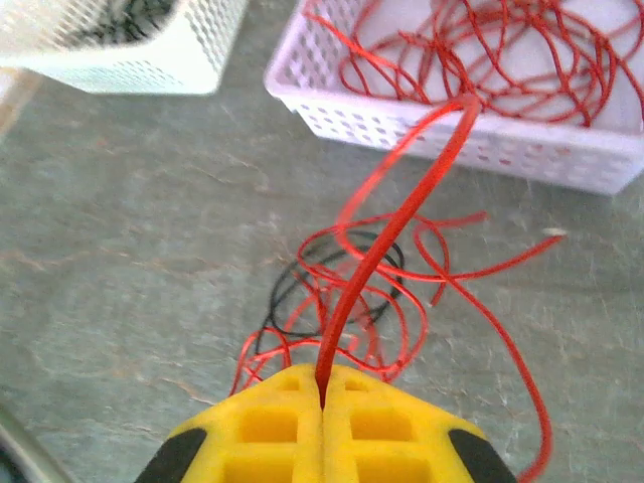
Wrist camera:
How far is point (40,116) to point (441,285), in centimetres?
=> 52.4
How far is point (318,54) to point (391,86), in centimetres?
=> 6.7
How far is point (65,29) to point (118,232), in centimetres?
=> 25.8
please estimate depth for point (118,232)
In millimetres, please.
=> 393
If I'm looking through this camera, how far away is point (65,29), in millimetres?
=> 449
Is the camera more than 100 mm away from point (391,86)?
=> yes
